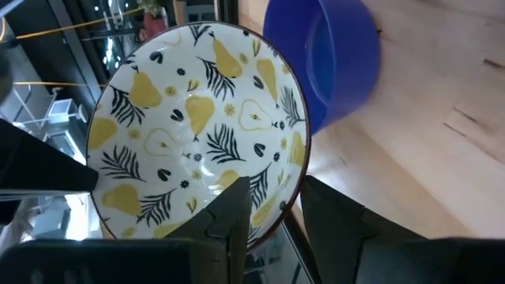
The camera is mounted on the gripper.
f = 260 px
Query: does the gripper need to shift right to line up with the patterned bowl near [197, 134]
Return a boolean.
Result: False
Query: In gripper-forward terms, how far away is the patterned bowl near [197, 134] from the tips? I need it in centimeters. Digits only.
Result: 6.8
